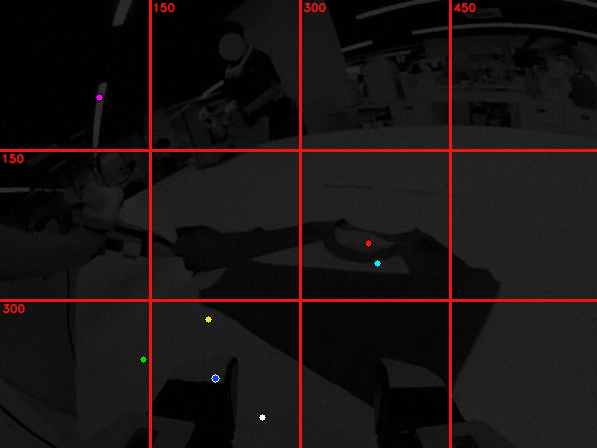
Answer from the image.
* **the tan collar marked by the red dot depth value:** 31.3 cm.
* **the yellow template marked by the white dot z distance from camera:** 15.7 cm.
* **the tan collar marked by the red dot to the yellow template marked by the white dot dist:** 22.5 cm.
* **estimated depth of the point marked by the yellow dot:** 27.3 cm.
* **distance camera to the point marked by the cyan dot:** 27.6 cm.
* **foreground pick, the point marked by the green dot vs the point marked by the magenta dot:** The point marked by the green dot.
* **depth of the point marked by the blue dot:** 7.6 cm.
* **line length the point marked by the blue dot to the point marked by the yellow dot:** 21.7 cm.
